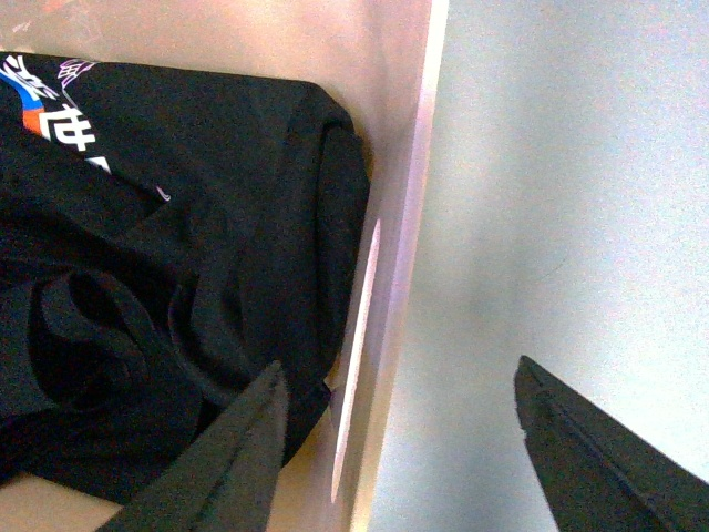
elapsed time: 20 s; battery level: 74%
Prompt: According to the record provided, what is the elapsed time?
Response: The elapsed time is 20 seconds.

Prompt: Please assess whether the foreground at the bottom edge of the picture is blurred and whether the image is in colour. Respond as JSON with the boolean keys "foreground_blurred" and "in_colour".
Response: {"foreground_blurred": true, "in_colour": true}

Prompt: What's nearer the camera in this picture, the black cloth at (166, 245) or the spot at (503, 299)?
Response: black cloth at (166, 245)

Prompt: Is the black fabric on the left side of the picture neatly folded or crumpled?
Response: Crumpled

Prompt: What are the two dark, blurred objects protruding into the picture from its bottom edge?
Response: Gripper fingers

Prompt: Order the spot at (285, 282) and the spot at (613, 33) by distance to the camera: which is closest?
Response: spot at (285, 282)

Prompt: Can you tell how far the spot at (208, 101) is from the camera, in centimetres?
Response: 20.3

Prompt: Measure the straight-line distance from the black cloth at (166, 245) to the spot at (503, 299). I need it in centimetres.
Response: 21.1

